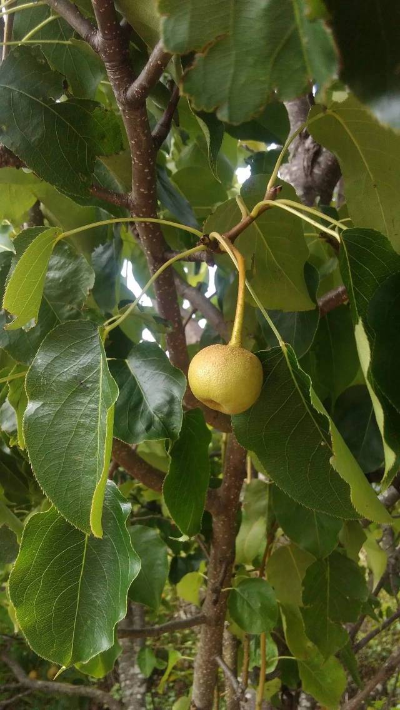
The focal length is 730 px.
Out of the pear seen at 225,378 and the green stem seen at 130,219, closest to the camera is the pear.
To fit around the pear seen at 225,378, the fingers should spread 1.3 inches.
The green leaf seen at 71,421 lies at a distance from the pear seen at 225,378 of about 2.9 inches.
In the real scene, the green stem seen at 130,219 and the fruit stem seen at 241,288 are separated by 3.6 inches, point to point.
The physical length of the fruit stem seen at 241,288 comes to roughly 2.1 inches.
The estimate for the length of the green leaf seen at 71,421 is 3.6 inches.
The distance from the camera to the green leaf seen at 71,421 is 13.1 inches.
